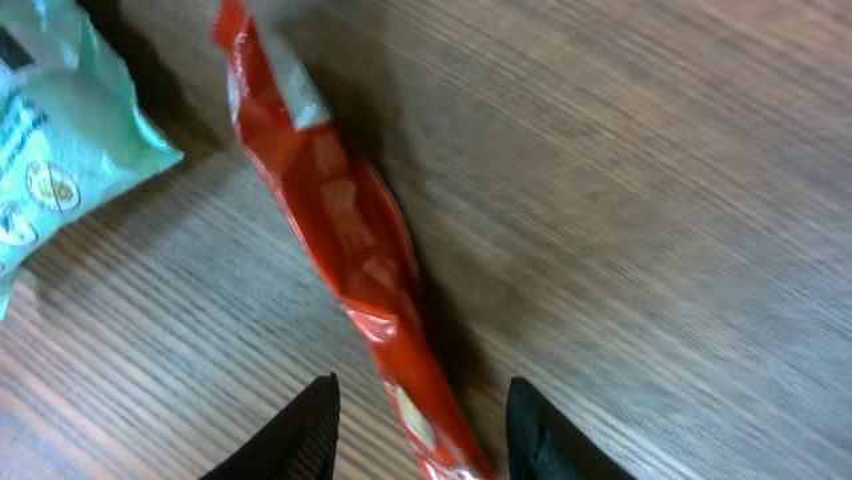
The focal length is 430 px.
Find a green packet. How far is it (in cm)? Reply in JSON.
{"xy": [84, 147], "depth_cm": 9.7}
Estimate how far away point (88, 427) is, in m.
0.182
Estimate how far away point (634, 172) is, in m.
0.088
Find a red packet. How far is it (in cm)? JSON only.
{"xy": [333, 198], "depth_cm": 9.3}
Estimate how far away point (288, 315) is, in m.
0.128
